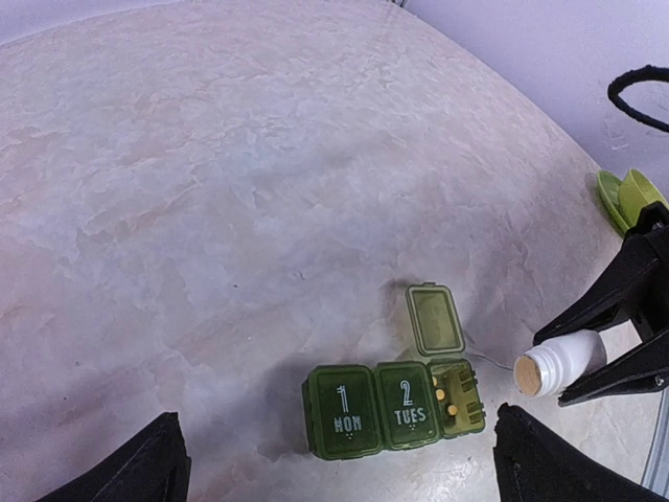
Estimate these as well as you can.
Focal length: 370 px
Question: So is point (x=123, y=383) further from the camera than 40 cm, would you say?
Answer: No.

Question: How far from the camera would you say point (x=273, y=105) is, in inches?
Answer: 11.2 in.

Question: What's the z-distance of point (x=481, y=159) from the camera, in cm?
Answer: 34.1 cm.

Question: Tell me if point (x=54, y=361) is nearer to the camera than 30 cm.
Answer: Yes.

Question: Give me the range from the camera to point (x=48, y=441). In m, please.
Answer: 0.111 m.

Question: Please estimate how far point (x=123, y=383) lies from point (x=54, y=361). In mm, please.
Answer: 37 mm.

